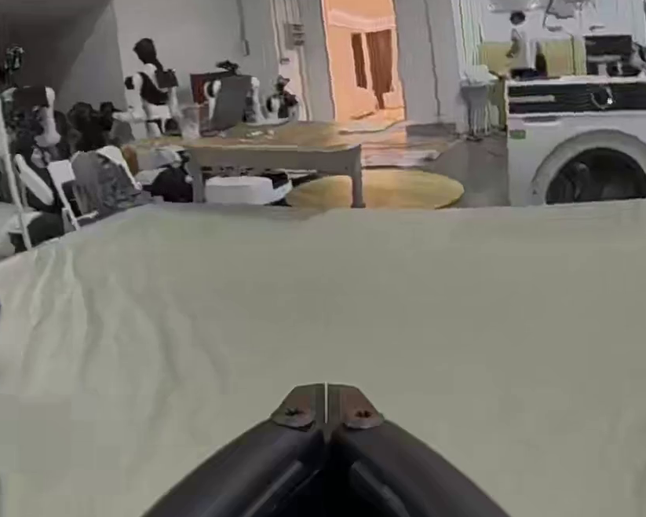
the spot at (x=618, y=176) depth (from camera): 1.144 m
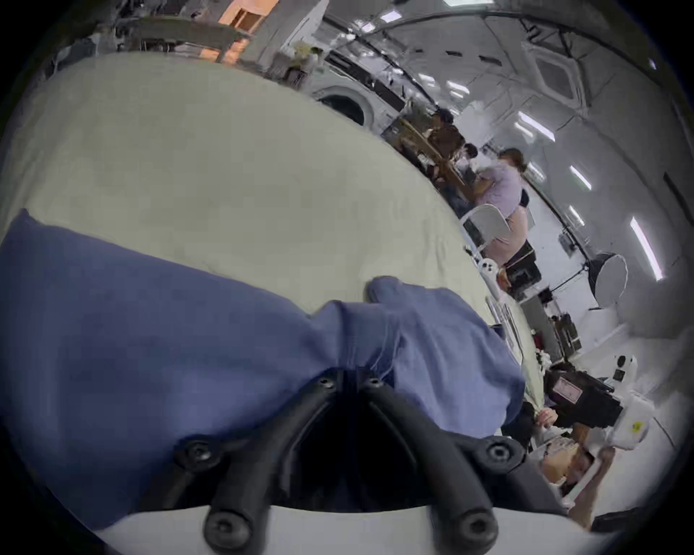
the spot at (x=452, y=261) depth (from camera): 0.370 m
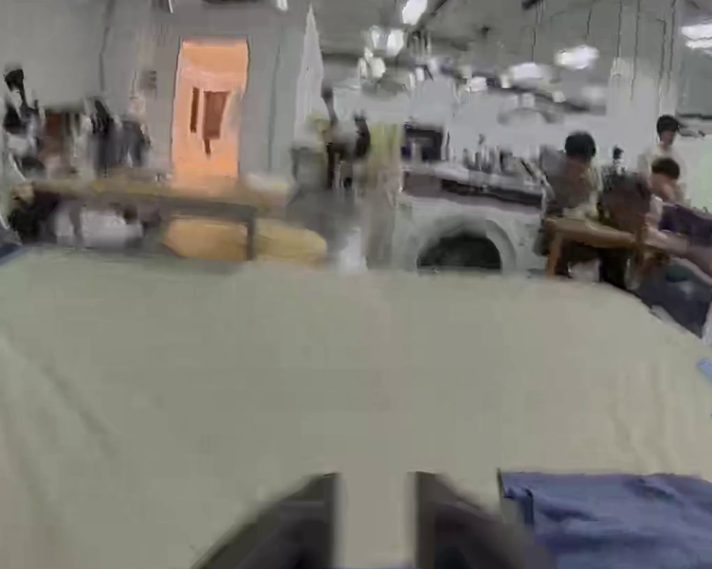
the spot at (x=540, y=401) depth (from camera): 0.552 m
